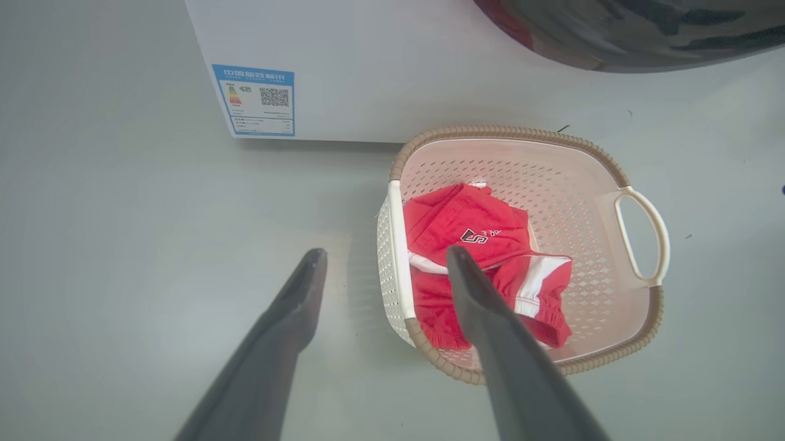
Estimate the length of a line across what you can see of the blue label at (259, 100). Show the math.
Actual size ≈ 7.1 cm
Edge pixels: (223, 99), (293, 101)
Size in pixels = √((293 - 223)² + (101 - 99)²) = 70 px
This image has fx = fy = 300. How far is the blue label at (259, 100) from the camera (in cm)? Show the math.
Distance from the camera = focal length × actual size / size in pixels = 300 × 7.1 / 70 = 30.4 cm
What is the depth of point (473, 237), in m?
0.366
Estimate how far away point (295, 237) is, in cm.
38.4
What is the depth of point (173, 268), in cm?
33.3
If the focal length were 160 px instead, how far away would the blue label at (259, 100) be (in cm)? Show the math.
Distance from the camera = focal length × actual size / size in pixels = 160 × 7.1 / 70 = 16.2 cm
